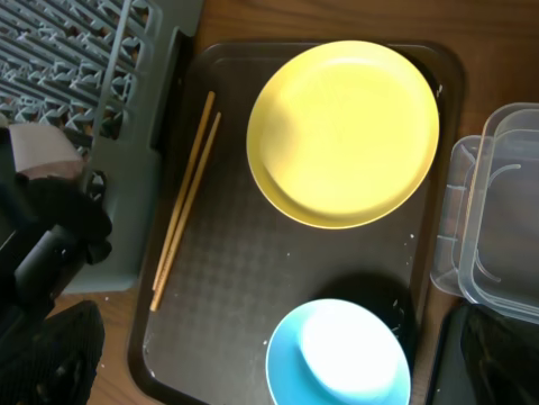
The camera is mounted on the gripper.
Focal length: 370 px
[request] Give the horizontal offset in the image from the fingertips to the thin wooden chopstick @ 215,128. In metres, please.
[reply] The lateral move that lines the hand up with the thin wooden chopstick @ 215,128 is 0.074m left.
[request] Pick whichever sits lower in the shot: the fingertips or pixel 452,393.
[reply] Pixel 452,393 is lower in the shot.
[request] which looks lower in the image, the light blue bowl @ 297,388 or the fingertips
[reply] In the image, the light blue bowl @ 297,388 appears lower than the fingertips.
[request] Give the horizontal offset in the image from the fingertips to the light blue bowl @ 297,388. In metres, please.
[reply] The lateral move that lines the hand up with the light blue bowl @ 297,388 is 0.017m right.
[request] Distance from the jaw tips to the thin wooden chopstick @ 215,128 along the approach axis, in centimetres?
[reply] To be level with the thin wooden chopstick @ 215,128, the gripper must still advance 34.3cm.
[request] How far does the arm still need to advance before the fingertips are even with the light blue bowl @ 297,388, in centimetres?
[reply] Moving straight along its axis, the tool tip reaches the level of the light blue bowl @ 297,388 after 16.3cm.
